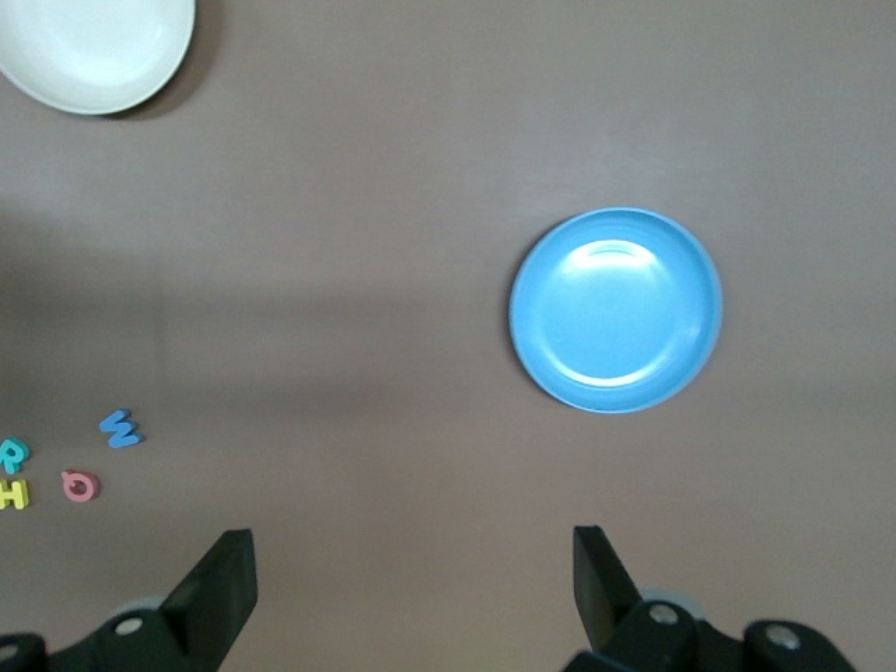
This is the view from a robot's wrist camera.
| remaining gripper advance to the blue plate @ (618,293) | 14.6 in. |
| vertical error from the tool axis to the blue plate @ (618,293), wrist view | Up by 2.4 in. |
| the blue plate @ (618,293) lateral offset from jaws | Right by 7.0 in. |
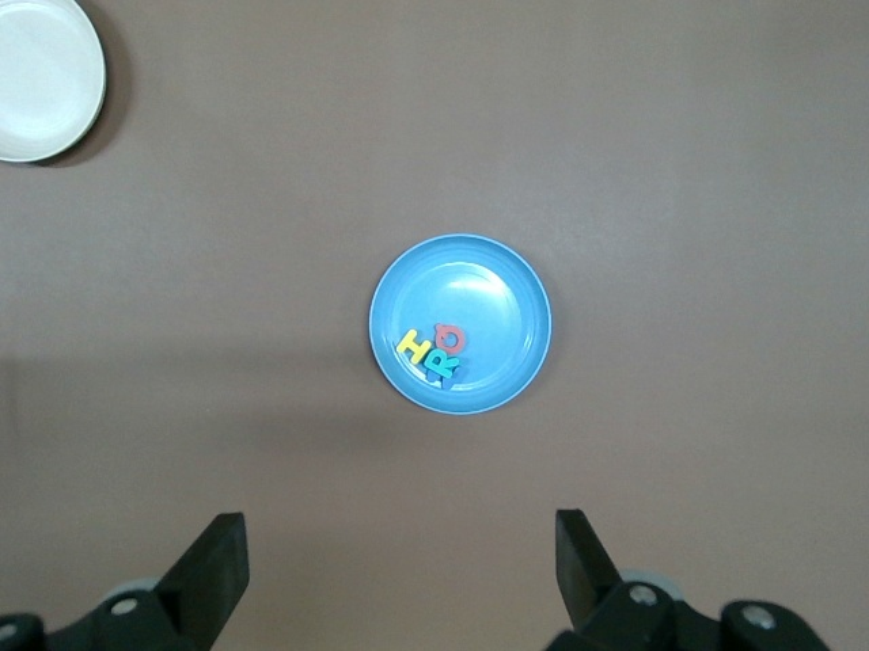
| remaining gripper advance to the blue plate @ (459,322) | 16.9 in. |
| vertical error from the tool axis to the blue plate @ (459,322), wrist view | Up by 0.6 in. |
| the blue plate @ (459,322) lateral offset from jaws | Right by 1.6 in. |
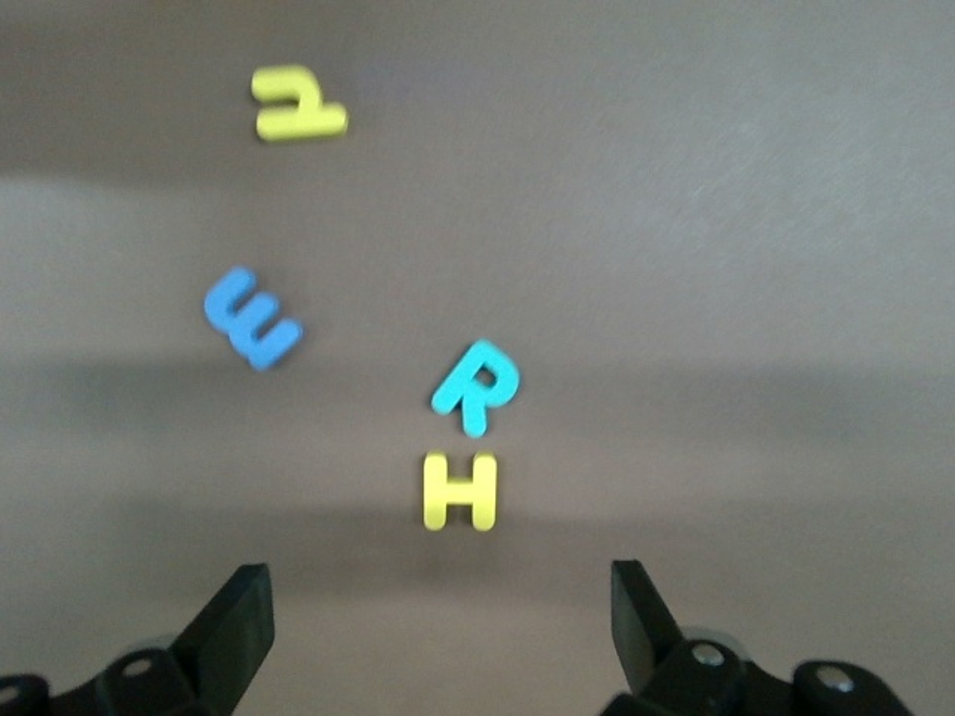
| remaining gripper advance to the blue foam letter @ (463,387) | 3.0 in. |
| vertical error from the tool axis to the blue foam letter @ (463,387), wrist view | Up by 1.6 in. |
| the blue foam letter @ (463,387) lateral offset from jaws | Right by 0.2 in. |
